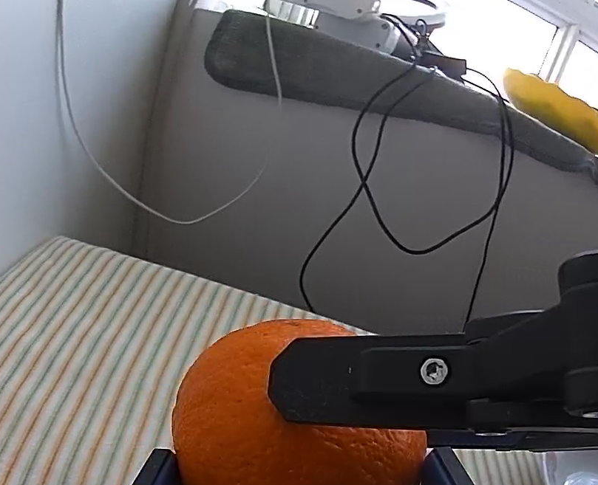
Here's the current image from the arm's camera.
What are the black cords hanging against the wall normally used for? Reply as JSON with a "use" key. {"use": "carrying power or data to devices"}
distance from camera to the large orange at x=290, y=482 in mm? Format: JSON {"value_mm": 87}
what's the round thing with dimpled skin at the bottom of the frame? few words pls An orange, or similar citrus fruit
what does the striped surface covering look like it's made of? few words Woven fabric
